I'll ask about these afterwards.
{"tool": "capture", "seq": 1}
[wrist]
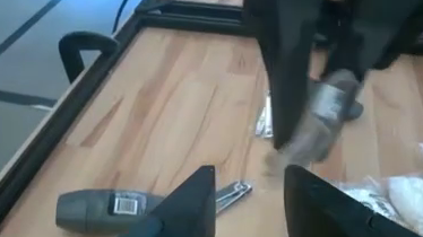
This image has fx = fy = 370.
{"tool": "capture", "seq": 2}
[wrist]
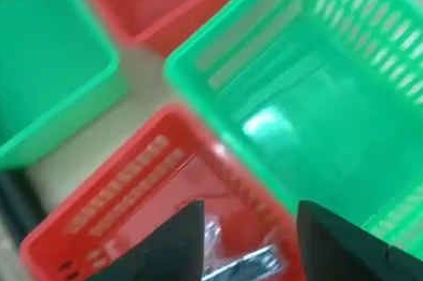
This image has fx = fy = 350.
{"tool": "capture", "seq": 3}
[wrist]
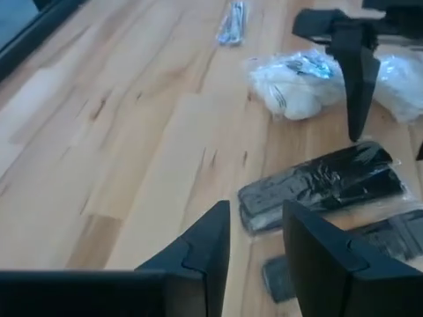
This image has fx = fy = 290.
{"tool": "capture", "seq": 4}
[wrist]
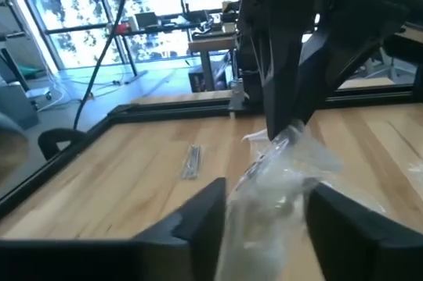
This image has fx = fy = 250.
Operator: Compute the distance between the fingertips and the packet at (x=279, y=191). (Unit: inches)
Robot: 0.4in
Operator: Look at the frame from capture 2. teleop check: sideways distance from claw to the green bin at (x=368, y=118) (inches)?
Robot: 3.1in to the right
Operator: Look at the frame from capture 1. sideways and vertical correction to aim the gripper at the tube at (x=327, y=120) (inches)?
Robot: 1.1in to the right and 0.4in up
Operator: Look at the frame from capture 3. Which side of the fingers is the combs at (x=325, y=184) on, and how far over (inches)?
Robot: 2.3in to the right
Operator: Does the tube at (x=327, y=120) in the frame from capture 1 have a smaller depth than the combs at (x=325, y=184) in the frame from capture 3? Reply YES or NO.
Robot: YES
